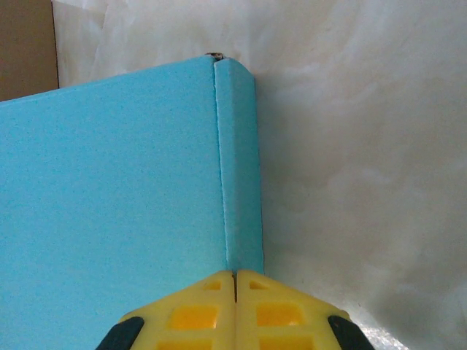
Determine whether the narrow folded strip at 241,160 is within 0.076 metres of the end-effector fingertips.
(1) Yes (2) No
1
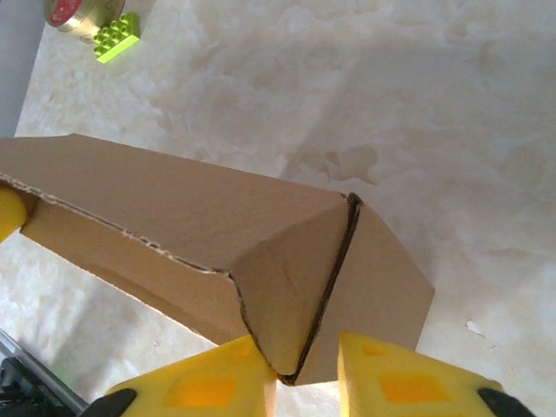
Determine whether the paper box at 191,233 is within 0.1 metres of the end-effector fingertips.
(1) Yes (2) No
1
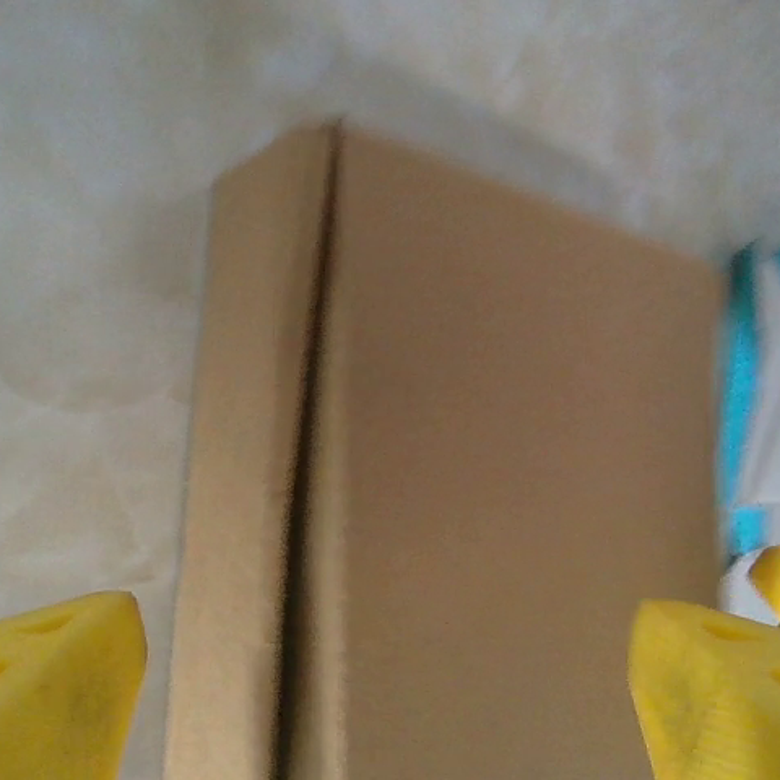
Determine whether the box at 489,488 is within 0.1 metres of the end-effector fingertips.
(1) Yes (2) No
1
